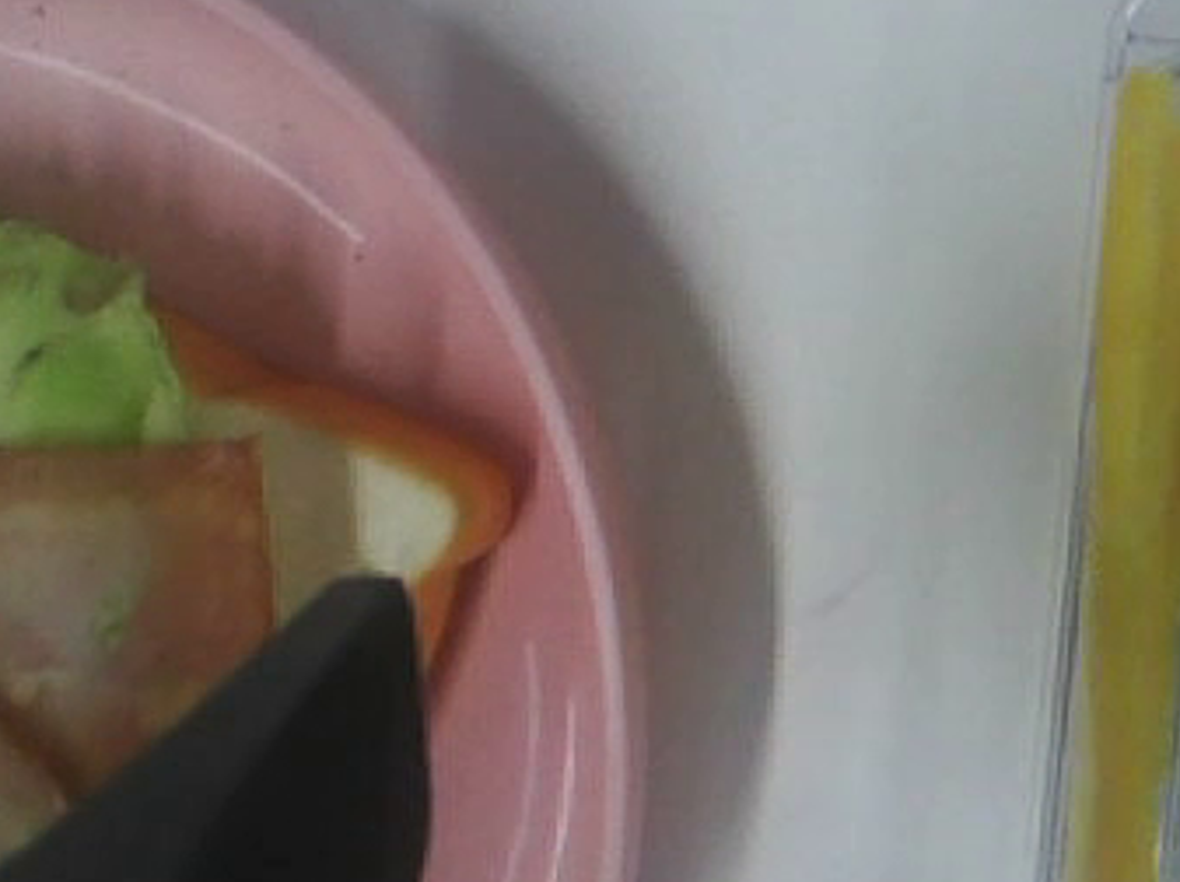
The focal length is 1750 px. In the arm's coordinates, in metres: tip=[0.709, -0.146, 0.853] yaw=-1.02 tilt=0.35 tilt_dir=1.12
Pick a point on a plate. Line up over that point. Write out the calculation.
Plate: at (113, 99)
Going straight down, the gripper lands at: (943, 399)
Offset right in the picture ~ -0.118 m
Offset up in the picture ~ 0.039 m
Picture right, in the arm's axes = (cos(yaw), sin(yaw)) = (cos(-1.02), sin(-1.02)) = (0.523, -0.852)
Picture up, in the arm's axes = (-sin(yaw), cos(yaw)) = (0.852, 0.523)
Move = offset right * picture right + offset up * picture up = -0.118 * (0.523, -0.852) + 0.039 * (0.852, 0.523) = (-0.028, 0.121) m
Target = tip + move = (0.709, -0.146) + (-0.028, 0.121) = (0.681, -0.025) m
Length of the move = sqrt((-0.028)**2 + 0.121**2) = 0.124 m
Lined up before the move (within 0.02 m)? 0.124 >= 0.02, so no
